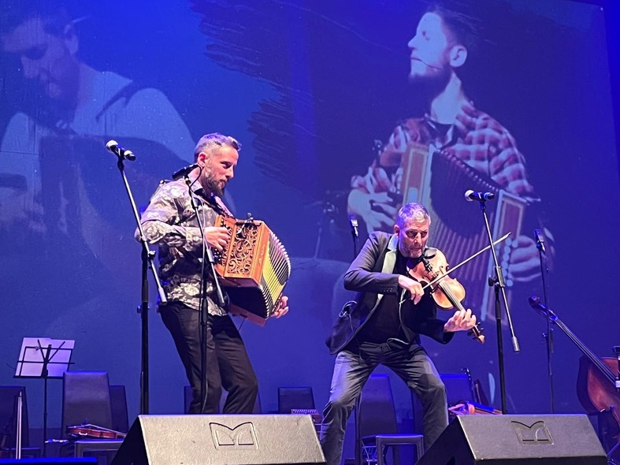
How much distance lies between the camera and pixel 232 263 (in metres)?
4.14

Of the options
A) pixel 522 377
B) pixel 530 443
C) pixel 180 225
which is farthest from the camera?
pixel 522 377

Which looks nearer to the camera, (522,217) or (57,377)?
(57,377)

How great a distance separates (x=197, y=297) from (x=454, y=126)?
493 centimetres

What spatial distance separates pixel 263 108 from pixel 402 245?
3.14 metres

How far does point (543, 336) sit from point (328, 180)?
2.67 metres

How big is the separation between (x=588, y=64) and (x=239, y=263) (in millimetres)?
6279

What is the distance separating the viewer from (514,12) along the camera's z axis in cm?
882

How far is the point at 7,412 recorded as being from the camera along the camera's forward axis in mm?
6644

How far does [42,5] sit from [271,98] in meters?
2.17

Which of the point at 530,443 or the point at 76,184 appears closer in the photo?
the point at 530,443

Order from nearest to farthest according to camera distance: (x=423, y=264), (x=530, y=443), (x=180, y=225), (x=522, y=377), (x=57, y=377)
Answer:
(x=530, y=443) < (x=180, y=225) < (x=423, y=264) < (x=57, y=377) < (x=522, y=377)

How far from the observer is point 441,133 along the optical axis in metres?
8.35

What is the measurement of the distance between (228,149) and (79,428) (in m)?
2.82

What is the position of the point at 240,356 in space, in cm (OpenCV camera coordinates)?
(-35, 64, 425)

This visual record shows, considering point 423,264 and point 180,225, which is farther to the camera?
point 423,264

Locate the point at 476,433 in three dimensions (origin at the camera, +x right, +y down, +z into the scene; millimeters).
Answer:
(694, 837, 3452)

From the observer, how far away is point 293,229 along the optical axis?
7.79 meters

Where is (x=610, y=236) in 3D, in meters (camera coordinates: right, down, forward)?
(3.18, 0.05, 8.75)

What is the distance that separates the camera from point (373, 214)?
8.00 meters

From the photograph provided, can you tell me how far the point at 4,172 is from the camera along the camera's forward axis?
23.2ft

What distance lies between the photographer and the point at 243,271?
13.6ft

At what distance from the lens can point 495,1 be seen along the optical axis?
8764mm
